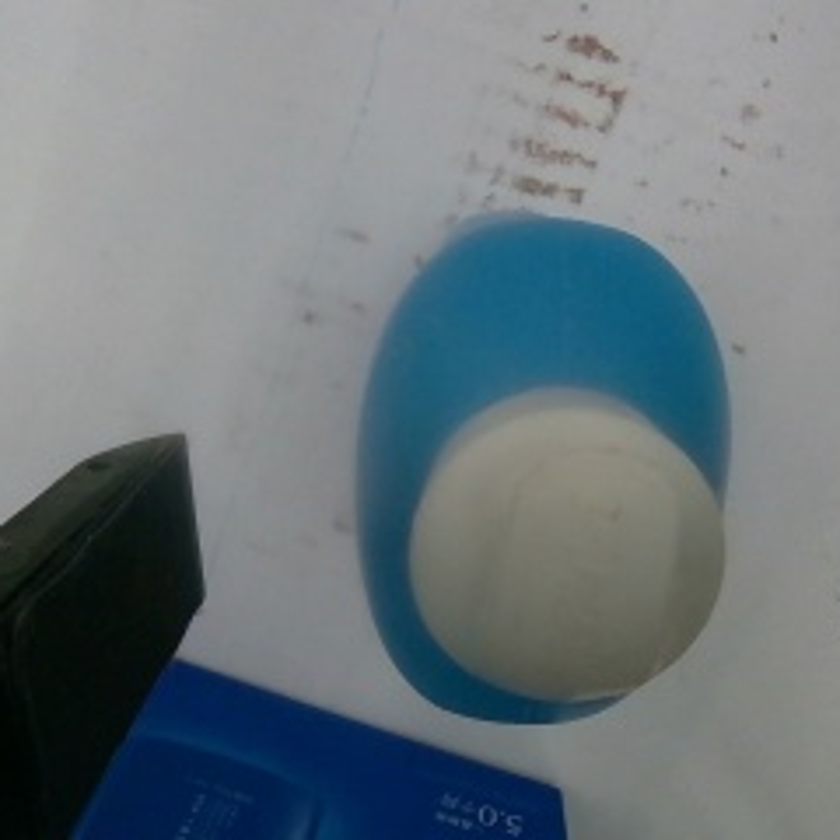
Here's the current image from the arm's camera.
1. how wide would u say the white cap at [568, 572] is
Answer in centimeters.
Close to 3.2 centimeters.
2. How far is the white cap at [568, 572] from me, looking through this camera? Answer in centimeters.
It's roughly 7.2 centimeters from the lens.
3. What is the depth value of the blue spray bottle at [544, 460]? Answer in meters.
The blue spray bottle at [544, 460] sits about 0.072 meters away.
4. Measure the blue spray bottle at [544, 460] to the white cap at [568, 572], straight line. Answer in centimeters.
It's about 1.1 centimeters.
